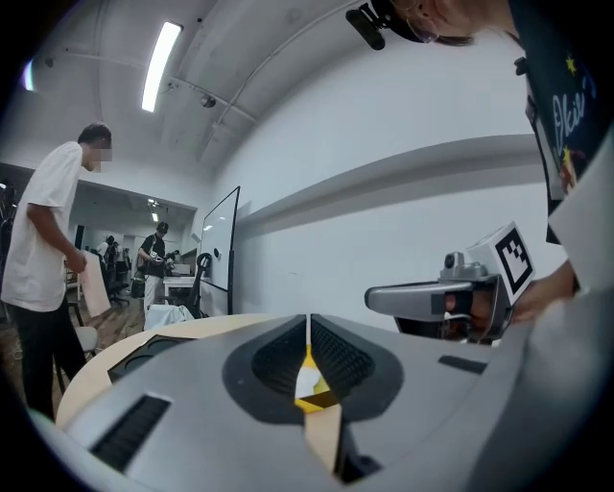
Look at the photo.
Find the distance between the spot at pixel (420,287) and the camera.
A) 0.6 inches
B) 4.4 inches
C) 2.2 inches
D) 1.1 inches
B
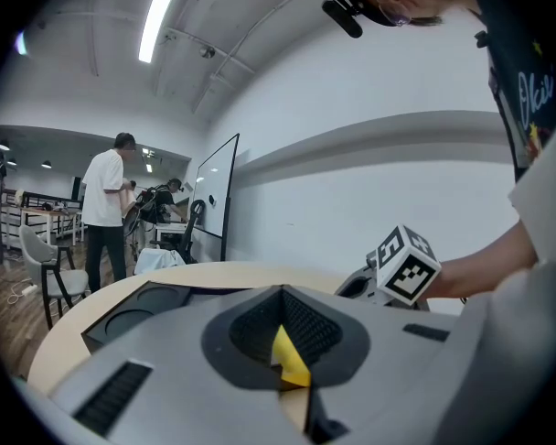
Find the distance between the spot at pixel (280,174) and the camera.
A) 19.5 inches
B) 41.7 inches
B
